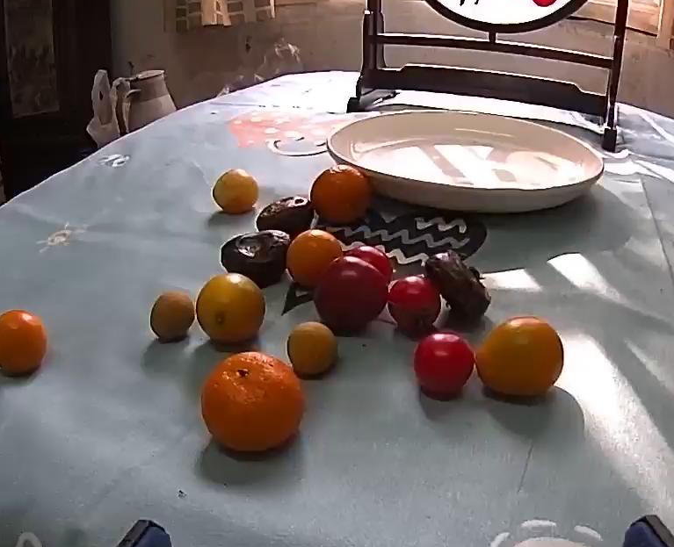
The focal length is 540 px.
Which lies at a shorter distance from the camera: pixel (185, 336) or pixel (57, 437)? pixel (57, 437)
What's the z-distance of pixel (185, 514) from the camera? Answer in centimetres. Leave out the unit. 18.1
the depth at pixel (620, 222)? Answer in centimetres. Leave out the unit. 40.4
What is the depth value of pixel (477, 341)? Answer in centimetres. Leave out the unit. 28.7
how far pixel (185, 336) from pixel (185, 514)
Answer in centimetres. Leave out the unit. 13.9
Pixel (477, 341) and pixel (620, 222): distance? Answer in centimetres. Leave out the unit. 21.3
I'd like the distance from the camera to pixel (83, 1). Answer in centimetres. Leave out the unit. 148.2
